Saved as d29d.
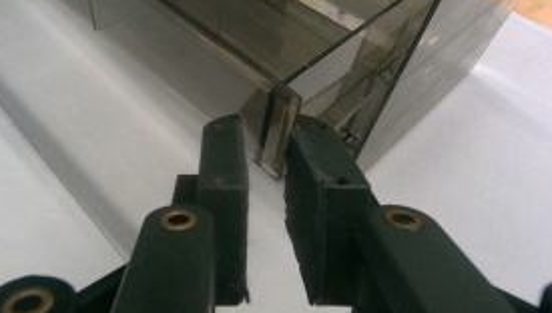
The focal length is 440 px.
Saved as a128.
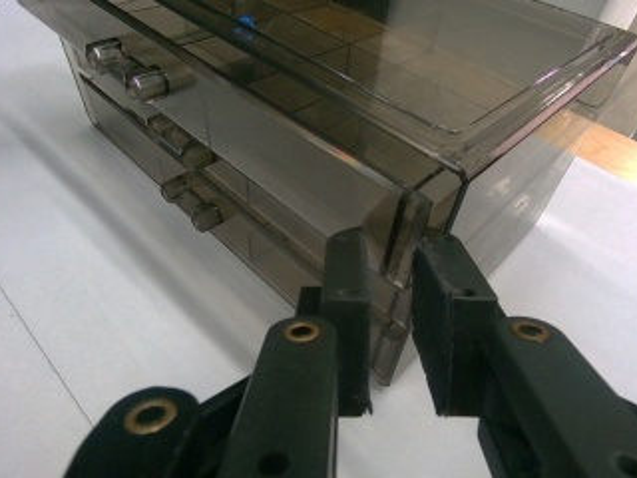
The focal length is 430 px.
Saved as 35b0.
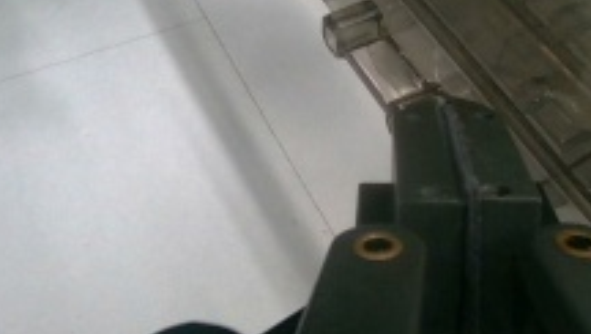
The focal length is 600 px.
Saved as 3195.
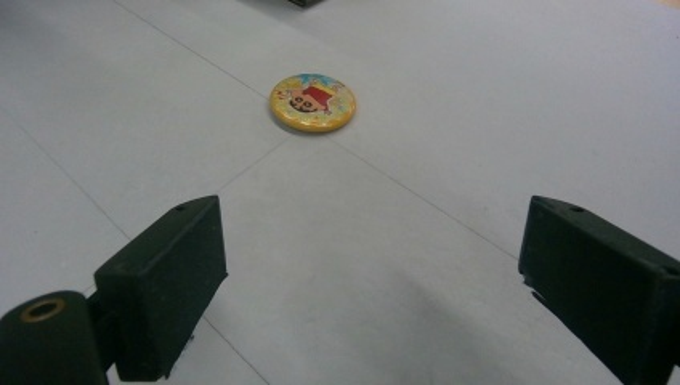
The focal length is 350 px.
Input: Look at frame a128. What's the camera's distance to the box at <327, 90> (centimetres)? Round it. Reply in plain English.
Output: That's 9 cm.
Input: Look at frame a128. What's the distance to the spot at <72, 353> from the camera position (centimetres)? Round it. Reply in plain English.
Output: It's roughly 17 cm from the lens.
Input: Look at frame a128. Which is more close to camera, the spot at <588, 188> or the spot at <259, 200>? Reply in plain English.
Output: The spot at <259, 200> is closest.
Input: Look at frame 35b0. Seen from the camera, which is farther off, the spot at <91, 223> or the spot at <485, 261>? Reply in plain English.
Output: Probably the spot at <91, 223>.
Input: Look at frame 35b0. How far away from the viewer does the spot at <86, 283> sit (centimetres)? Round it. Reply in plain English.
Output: It's 18 cm away.
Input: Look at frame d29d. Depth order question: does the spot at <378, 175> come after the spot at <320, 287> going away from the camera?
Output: yes
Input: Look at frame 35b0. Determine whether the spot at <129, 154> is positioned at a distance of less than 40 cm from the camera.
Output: yes
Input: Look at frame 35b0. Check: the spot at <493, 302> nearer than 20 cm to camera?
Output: yes
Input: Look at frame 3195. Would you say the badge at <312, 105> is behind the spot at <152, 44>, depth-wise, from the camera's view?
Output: no
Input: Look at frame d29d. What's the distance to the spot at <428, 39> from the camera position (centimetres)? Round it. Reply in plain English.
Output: Looks like 12 cm.
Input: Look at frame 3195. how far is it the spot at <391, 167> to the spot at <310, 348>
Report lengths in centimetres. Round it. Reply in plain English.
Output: Just about 9 cm.
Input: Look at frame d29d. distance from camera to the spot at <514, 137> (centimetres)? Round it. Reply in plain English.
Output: I'd say 24 cm.
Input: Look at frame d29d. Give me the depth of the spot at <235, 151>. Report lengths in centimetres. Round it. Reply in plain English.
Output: Somewhere near 9 cm.
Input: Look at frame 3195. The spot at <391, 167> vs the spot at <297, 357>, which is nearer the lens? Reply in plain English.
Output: The spot at <297, 357> is nearer the lens.
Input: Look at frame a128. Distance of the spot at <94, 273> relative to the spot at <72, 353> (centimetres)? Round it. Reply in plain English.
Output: Close to 4 cm.
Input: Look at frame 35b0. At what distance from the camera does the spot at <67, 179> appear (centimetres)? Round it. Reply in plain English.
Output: I'd estimate 20 cm.
